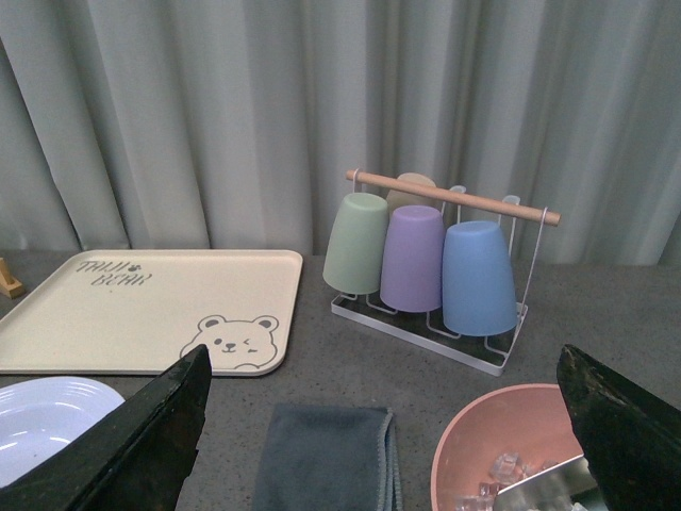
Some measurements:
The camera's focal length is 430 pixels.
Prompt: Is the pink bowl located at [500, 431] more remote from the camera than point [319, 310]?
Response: no

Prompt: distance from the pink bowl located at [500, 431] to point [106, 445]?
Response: 13.2 inches

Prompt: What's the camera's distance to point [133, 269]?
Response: 26.6 inches

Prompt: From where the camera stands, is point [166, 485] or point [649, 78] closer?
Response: point [166, 485]

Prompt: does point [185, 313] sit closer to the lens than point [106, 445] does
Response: no

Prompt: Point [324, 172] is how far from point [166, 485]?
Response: 24.6 inches

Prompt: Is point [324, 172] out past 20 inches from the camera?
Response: yes

